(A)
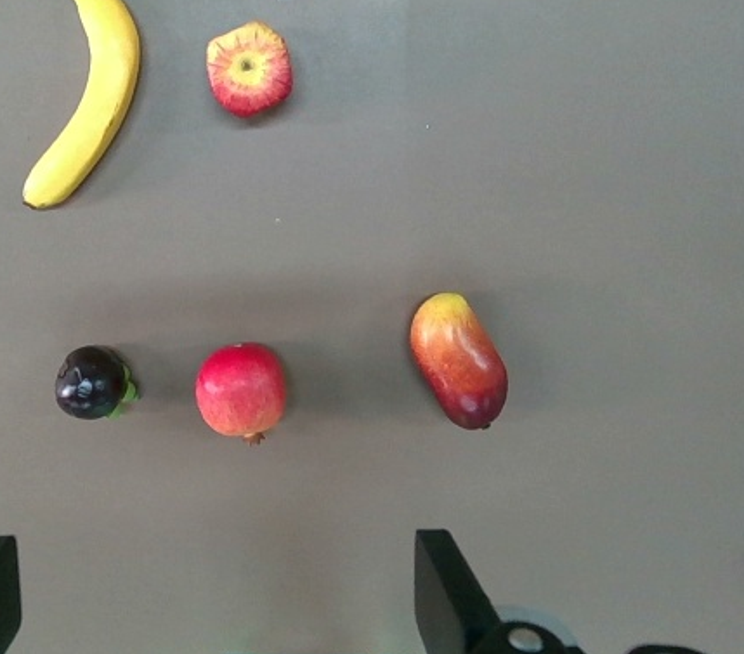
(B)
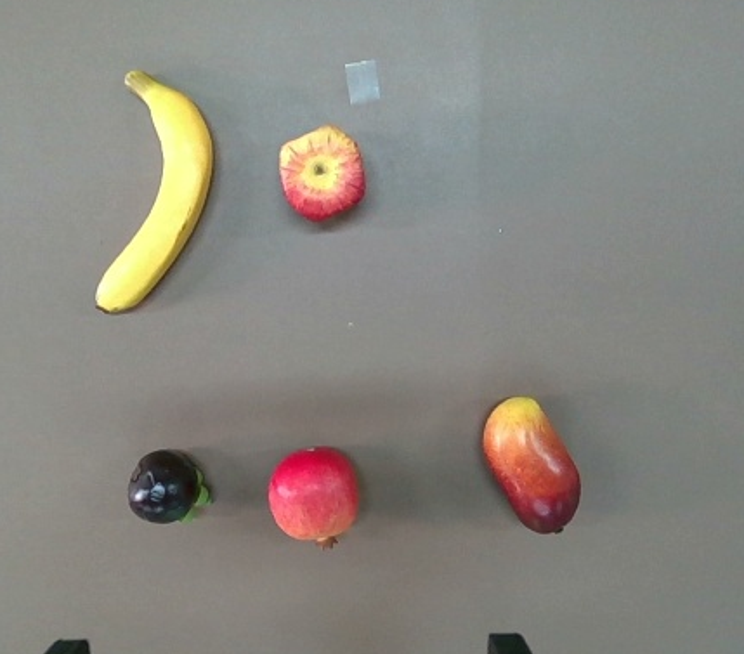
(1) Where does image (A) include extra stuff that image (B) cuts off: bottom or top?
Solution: bottom
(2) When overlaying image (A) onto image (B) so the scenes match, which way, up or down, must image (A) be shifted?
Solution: down
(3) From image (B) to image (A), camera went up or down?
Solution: down
